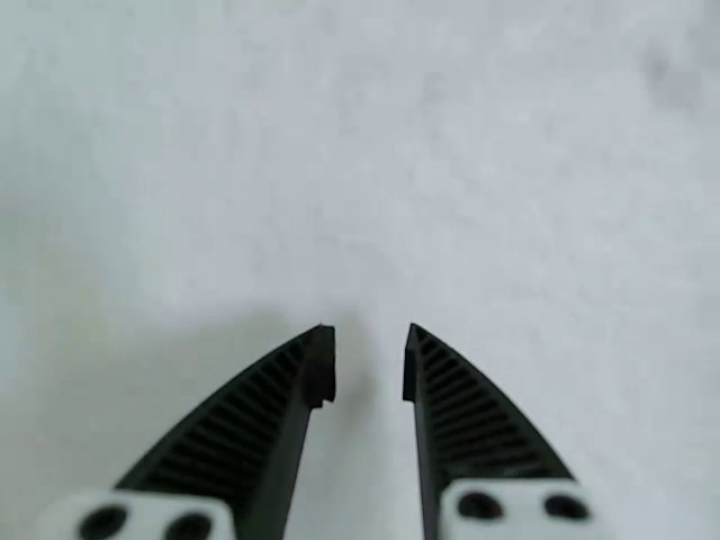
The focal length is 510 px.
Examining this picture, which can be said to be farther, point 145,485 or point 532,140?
point 532,140

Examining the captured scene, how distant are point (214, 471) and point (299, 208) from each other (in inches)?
3.25

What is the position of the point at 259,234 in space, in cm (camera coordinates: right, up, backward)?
(-3.0, 1.0, -14.9)

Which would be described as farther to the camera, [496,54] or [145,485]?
[496,54]

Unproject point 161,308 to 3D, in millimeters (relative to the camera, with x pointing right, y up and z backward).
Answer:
(-58, -12, -148)

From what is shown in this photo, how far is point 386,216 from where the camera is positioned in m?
0.147

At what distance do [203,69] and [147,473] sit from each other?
0.120m

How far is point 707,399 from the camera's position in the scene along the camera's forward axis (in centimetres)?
13.5

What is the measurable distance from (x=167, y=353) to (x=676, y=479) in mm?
142

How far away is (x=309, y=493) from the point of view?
138 millimetres

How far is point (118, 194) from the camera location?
6.01 inches

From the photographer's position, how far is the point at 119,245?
0.151 metres

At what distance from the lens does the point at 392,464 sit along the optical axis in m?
0.138

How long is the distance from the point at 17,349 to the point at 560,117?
171 mm

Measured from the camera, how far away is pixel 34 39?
15.9 centimetres

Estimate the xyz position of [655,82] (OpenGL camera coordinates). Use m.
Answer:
(0.085, 0.053, -0.146)

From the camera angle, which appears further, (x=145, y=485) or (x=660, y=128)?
(x=660, y=128)

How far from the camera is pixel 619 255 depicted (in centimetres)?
14.1

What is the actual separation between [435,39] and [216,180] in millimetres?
78

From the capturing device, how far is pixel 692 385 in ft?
0.444

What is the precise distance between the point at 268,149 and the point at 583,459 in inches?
4.85
